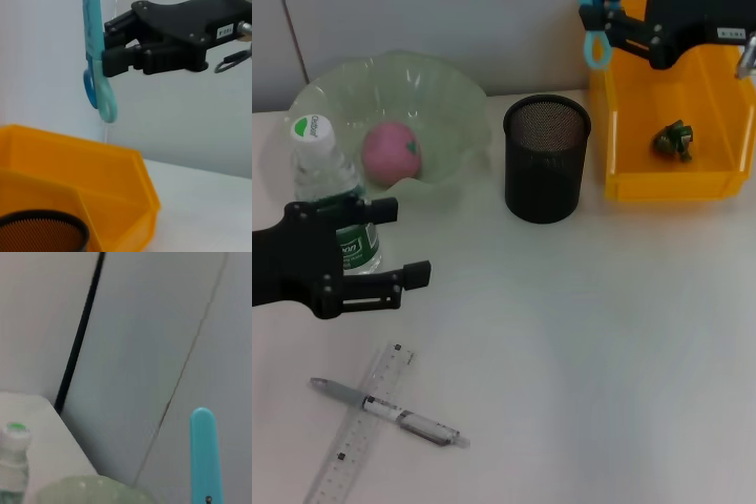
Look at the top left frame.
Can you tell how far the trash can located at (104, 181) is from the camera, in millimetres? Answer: That's 549 millimetres.
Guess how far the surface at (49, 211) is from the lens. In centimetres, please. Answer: 40.3 centimetres, roughly.
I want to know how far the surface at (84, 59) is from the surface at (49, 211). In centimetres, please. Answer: Estimated: 42.1 centimetres.
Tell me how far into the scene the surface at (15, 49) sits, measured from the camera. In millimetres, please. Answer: Estimated at 594 millimetres.
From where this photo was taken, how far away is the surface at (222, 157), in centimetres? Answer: Estimated at 87.8 centimetres.
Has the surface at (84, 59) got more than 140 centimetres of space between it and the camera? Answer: No
